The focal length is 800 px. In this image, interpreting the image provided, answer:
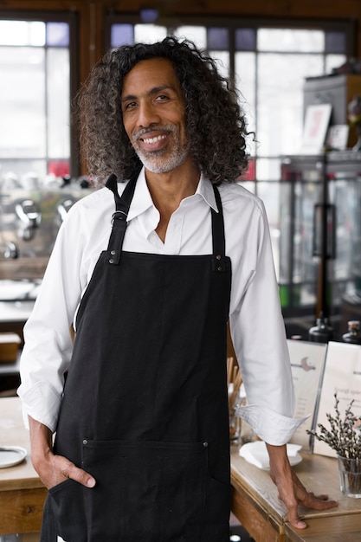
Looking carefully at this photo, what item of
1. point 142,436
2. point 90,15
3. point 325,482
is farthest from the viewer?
point 90,15

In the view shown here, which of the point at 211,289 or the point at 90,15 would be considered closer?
the point at 211,289

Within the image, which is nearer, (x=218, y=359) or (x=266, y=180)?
(x=218, y=359)

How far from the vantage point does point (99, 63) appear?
1.91 meters

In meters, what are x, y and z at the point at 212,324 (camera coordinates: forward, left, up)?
(1.70, -0.07, -0.11)

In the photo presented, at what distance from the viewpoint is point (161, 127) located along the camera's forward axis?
5.77 ft

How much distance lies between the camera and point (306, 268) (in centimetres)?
611

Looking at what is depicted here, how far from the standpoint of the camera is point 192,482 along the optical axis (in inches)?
66.1

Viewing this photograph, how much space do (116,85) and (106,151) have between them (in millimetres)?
156

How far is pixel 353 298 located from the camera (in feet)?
18.3

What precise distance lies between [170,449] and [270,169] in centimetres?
536

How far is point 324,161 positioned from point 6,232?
2459mm

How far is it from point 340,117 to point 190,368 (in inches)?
177

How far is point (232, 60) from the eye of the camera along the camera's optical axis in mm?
6547

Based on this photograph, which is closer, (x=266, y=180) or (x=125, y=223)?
(x=125, y=223)

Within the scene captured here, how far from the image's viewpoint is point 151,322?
65.7 inches

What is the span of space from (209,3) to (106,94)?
16.2ft

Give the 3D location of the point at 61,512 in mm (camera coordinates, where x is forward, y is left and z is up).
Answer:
(1706, 253, -517)

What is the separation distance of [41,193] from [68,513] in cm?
302

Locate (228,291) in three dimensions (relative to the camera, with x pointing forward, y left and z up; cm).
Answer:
(173, -11, -4)

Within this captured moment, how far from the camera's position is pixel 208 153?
6.03 feet

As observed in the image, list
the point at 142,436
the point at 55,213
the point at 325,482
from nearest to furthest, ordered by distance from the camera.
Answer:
1. the point at 142,436
2. the point at 325,482
3. the point at 55,213

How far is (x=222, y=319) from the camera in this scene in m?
1.72
